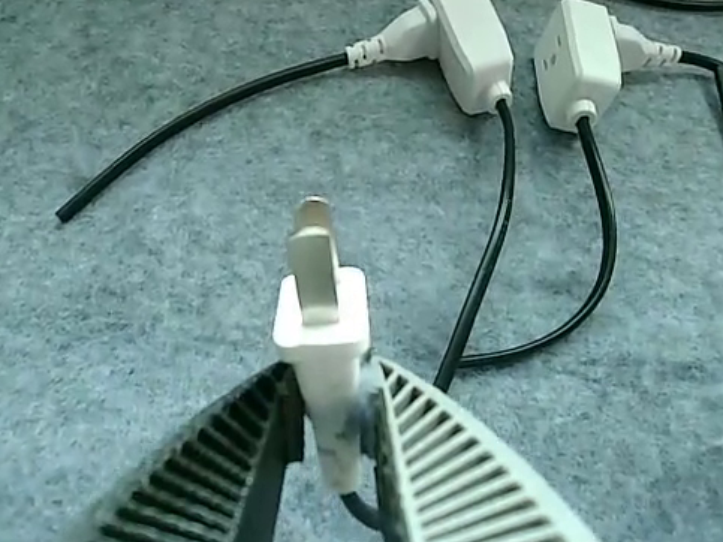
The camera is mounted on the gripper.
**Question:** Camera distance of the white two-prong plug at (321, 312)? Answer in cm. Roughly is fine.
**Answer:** 11 cm

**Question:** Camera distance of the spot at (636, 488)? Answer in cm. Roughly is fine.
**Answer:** 19 cm

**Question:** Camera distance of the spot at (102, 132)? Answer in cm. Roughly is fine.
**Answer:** 25 cm

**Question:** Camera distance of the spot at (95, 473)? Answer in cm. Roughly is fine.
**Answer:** 18 cm

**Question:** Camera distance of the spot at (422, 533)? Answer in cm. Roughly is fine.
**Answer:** 9 cm

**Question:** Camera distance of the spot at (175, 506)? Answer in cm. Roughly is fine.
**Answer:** 9 cm

